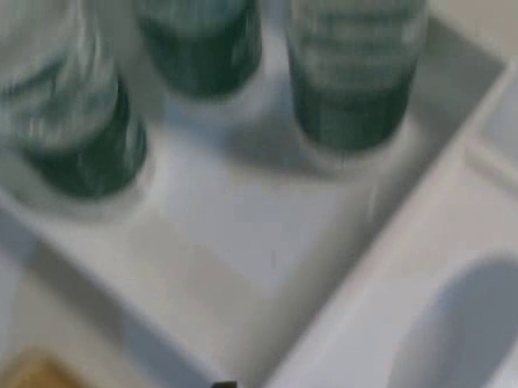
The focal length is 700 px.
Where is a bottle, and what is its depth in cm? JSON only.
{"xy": [352, 49], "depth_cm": 28.5}
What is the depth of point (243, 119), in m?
0.417
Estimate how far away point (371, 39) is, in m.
0.281
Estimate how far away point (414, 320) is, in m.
0.335
